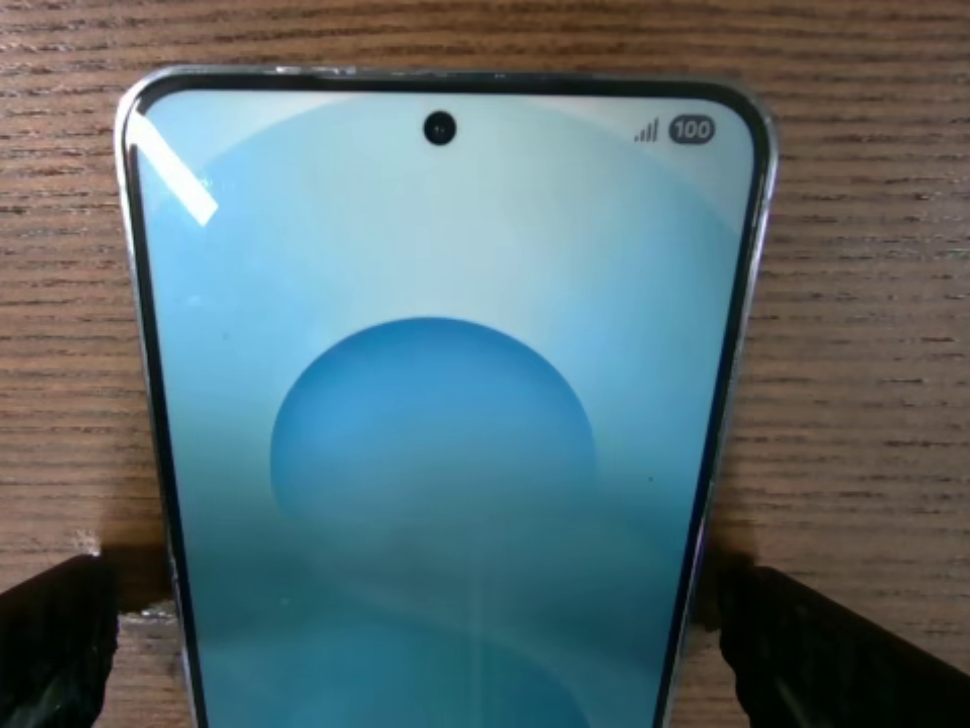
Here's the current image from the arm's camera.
What move in the plane at right angles to the fingers makes the tool tip face the phone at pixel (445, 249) head-on? Reply in plain English.
Slide 0.3 cm to the right and 5.1 cm up.
Please report the distance between the lens and the phone. Reply in plain English.
It's 7.5 cm away.
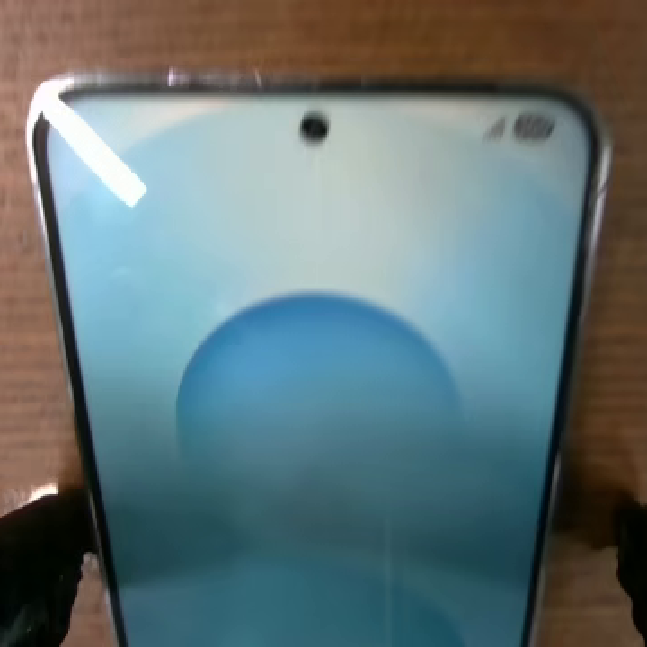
What move in the plane at right angles to the fingers makes the tool tip face the phone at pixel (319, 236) head-on? Reply in plain English.
Slide 0.5 cm to the left and 4.9 cm up.
Please report the distance between the lens and the phone. Reply in plain English.
It's 7.6 cm away.
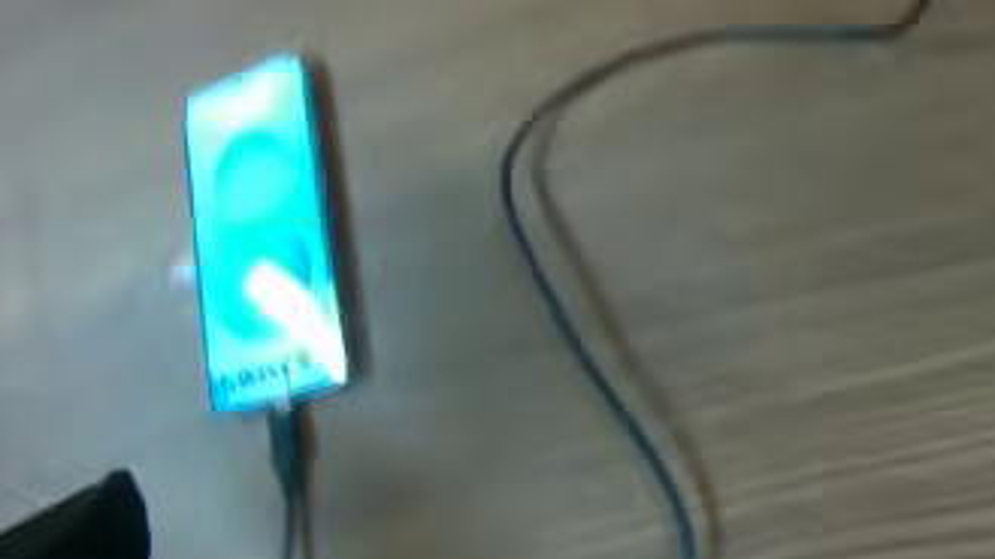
Please report the distance between the lens and the phone. Reply in plain English.
It's 41.9 cm away.
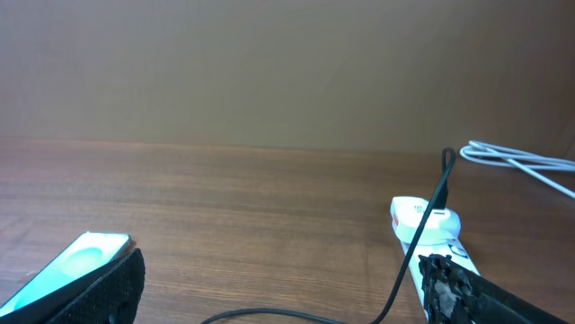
Please report the distance between the lens and the phone at pixel (94, 248). Reply in plain English.
It's 34.4 cm away.
